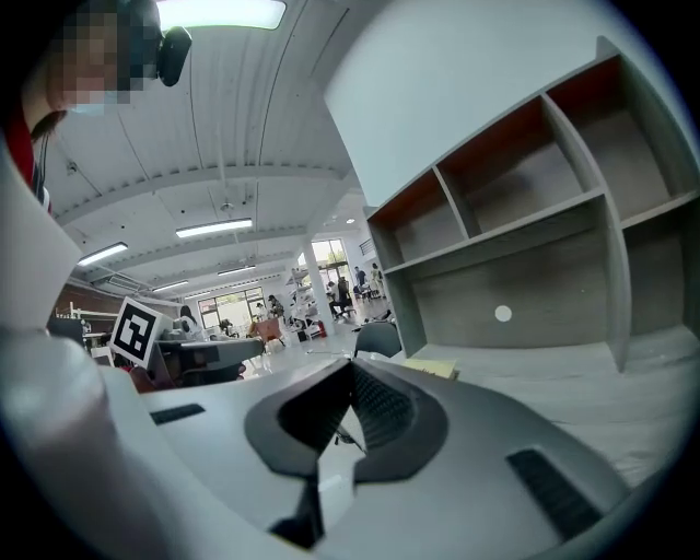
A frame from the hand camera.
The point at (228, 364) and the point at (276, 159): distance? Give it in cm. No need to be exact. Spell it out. two hundred forty centimetres
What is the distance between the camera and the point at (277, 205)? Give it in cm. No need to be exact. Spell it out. two hundred seventy-three centimetres
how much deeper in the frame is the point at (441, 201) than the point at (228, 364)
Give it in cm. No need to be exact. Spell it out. thirty-one centimetres
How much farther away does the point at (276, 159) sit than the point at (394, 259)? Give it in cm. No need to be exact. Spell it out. one hundred eleven centimetres
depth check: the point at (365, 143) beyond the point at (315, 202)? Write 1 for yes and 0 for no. 0
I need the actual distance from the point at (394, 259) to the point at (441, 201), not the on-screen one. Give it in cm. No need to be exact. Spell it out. twenty-six centimetres
